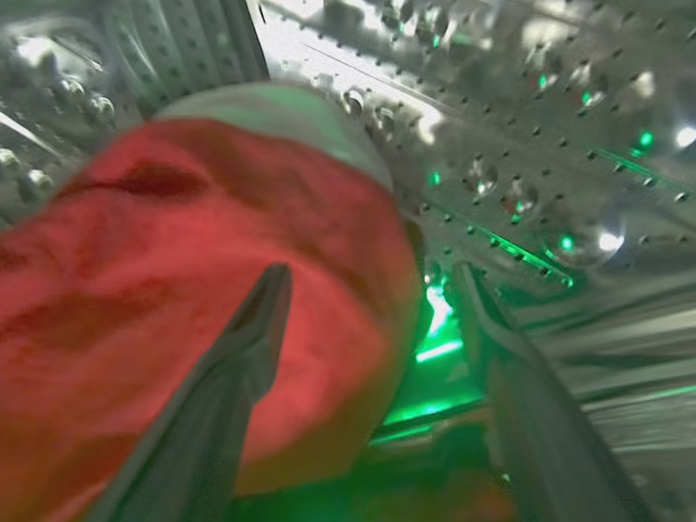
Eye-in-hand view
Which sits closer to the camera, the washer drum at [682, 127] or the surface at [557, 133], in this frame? washer drum at [682, 127]
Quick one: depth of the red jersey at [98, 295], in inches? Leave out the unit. 7.3
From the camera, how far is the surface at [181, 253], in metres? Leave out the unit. 0.185
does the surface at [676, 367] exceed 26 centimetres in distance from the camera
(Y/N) N.
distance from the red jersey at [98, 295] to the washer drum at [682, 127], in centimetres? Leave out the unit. 27.6
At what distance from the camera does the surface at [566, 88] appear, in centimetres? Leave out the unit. 20.7
